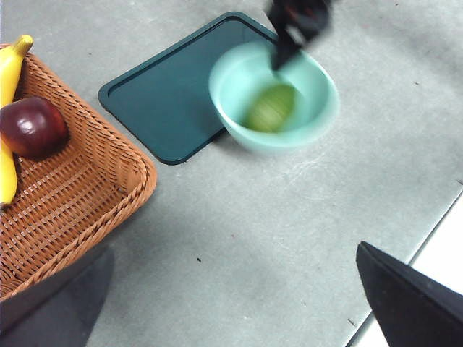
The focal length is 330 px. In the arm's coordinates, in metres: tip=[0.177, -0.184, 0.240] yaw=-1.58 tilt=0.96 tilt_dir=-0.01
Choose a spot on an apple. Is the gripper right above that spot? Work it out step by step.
Apple: pixel (34, 133)
Going straight down, the gripper lands at: (241, 340)
Gap right in the picture ≈ -0.212 m
Gap up in the picture ≈ 0.185 m
Picture right, in the arm's axes = (cos(yaw), sin(yaw)) = (cos(-1.58), sin(-1.58)) = (-0.009, -1.000)
Picture up, in the arm's axes = (-sin(yaw), cos(yaw)) = (1.000, -0.009)
Move = gap right * picture right + gap up * picture up = -0.212 * (-0.009, -1.000) + 0.185 * (1.000, -0.009) = (0.187, 0.210) m
Goal = tip + move = (0.177, -0.184) + (0.187, 0.210) = (0.364, 0.026) m
Length of the move = sqrt(0.187^2 + 0.210^2) = 0.281 m
Lined up (within 0.02 m)? 0.281 >= 0.02, so no
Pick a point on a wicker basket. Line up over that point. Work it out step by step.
Wicker basket: pixel (79, 193)
Going straight down, the gripper lands at: (241, 340)
Gap right in the picture ≈ -0.176 m
Gap up in the picture ≈ 0.145 m
Picture right, in the arm's axes = (cos(yaw), sin(yaw)) = (cos(-1.58), sin(-1.58)) = (-0.009, -1.000)
Picture up, in the arm's axes = (-sin(yaw), cos(yaw)) = (1.000, -0.009)
Move = gap right * picture right + gap up * picture up = -0.176 * (-0.009, -1.000) + 0.145 * (1.000, -0.009) = (0.147, 0.175) m
Goal = tip + move = (0.177, -0.184) + (0.147, 0.175) = (0.324, -0.009) m
Length of the move = sqrt(0.147^2 + 0.175^2) = 0.229 m
Already lined up (within 0.02 m)? 0.229 >= 0.02, so no
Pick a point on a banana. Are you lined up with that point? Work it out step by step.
Banana: pixel (11, 56)
Going straight down, the gripper lands at: (241, 340)
Gap right in the picture ≈ -0.254 m
Gap up in the picture ≈ 0.276 m
Picture right, in the arm's axes = (cos(yaw), sin(yaw)) = (cos(-1.58), sin(-1.58)) = (-0.009, -1.000)
Picture up, in the arm's axes = (-sin(yaw), cos(yaw)) = (1.000, -0.009)
Move = gap right * picture right + gap up * picture up = -0.254 * (-0.009, -1.000) + 0.276 * (1.000, -0.009) = (0.278, 0.252) m
Goal = tip + move = (0.177, -0.184) + (0.278, 0.252) = (0.455, 0.068) m
Length of the move = sqrt(0.278^2 + 0.252^2) = 0.375 m
Lined up (within 0.02 m)? 0.375 >= 0.02, so no
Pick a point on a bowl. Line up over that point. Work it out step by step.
Bowl: pixel (241, 72)
Going straight down, the gripper lands at: (241, 340)
Gap right in the picture ≈ 0.005 m
Gap up in the picture ≈ 0.254 m
Picture right, in the arm's axes = (cos(yaw), sin(yaw)) = (cos(-1.58), sin(-1.58)) = (-0.009, -1.000)
Picture up, in the arm's axes = (-sin(yaw), cos(yaw)) = (1.000, -0.009)
Move = gap right * picture right + gap up * picture up = 0.005 * (-0.009, -1.000) + 0.254 * (1.000, -0.009) = (0.254, -0.007) m
Goal = tip + move = (0.177, -0.184) + (0.254, -0.007) = (0.431, -0.191) m
Length of the move = sqrt(0.254^2 + (-0.007)^2) = 0.254 m
Already lined up (within 0.02 m)? 0.254 >= 0.02, so no
